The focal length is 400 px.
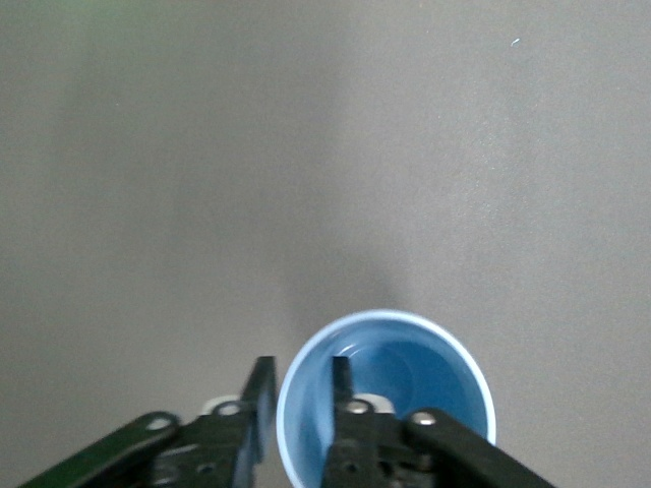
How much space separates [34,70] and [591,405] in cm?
47.6

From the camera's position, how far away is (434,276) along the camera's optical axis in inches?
10.24

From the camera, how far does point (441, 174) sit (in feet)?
0.906

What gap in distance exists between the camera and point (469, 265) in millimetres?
260

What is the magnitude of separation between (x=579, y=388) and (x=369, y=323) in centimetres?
14.5

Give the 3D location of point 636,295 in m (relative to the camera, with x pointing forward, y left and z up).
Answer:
(0.248, -0.195, -0.030)

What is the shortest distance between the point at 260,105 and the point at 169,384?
209 mm

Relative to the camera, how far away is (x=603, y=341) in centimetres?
24.3

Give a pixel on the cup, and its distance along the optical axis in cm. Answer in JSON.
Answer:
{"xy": [407, 367], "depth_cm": 22.0}

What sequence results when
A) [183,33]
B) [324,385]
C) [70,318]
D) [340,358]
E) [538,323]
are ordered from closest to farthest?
1. [340,358]
2. [324,385]
3. [538,323]
4. [70,318]
5. [183,33]

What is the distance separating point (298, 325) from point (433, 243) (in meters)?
0.106

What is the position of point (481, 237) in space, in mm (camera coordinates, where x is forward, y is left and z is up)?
(264, -103, 7)

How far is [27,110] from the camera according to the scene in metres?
0.313

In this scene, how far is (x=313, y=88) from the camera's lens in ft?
0.981

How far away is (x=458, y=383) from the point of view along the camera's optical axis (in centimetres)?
18.8

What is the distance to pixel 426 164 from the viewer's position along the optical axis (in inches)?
10.97

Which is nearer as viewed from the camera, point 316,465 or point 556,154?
point 316,465

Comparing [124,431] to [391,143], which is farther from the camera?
[391,143]
